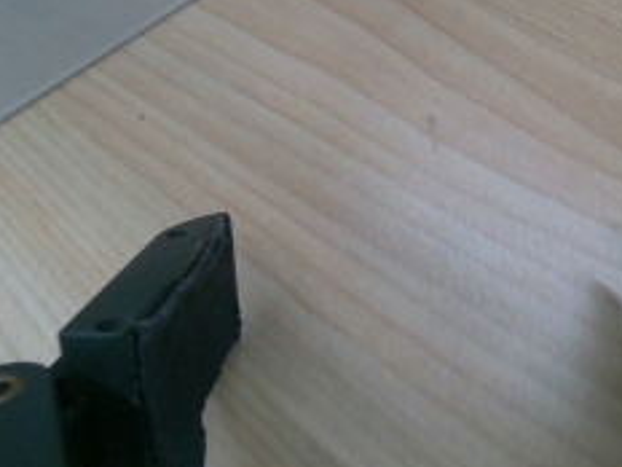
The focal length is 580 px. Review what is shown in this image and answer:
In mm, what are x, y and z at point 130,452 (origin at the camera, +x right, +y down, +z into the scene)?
(-20, 24, 68)

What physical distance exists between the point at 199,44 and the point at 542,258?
0.095 m

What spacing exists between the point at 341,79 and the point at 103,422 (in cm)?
9.2

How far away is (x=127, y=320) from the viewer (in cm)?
6.6

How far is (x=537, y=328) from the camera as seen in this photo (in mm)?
103

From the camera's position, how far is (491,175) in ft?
0.388

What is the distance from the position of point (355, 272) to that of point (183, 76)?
6.4 cm

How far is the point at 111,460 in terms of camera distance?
0.069m

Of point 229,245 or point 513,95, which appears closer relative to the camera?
point 229,245

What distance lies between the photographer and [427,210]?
0.382 feet

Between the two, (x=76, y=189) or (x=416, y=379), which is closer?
(x=416, y=379)

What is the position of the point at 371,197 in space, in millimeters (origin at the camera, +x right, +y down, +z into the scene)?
(13, -8, 120)

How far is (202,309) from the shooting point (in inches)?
3.15

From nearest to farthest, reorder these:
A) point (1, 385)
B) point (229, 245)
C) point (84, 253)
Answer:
point (1, 385)
point (229, 245)
point (84, 253)

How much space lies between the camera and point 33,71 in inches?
5.71

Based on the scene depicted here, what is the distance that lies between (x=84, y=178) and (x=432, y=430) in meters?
0.087

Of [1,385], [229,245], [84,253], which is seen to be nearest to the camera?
[1,385]

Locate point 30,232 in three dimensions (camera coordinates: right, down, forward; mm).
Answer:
(-56, 0, 125)

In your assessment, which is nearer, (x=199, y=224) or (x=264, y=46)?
(x=199, y=224)

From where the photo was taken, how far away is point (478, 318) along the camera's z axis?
106mm

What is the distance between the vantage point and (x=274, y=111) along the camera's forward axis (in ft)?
0.434

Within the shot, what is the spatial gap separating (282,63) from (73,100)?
4.8 centimetres

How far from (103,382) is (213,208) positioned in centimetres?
6.1
